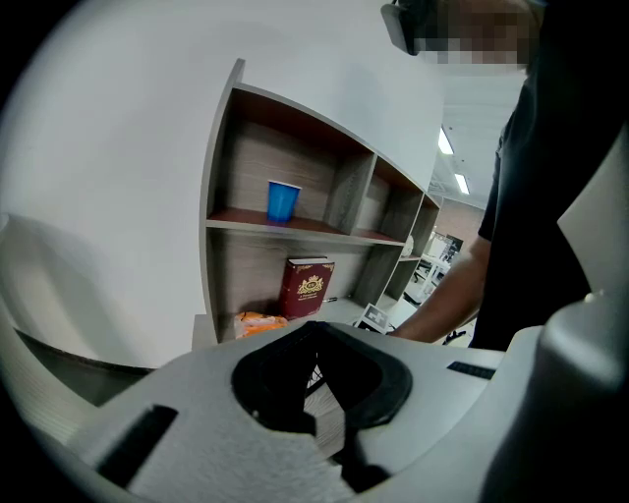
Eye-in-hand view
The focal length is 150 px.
The point at (293, 280) is how far from the camera? [centimetres] 42.5 cm
So how far away from us is the point at (412, 153) in this picture? [centimetres] 52.3 cm
Give the pixel coordinates of a blue cup. (284, 199)
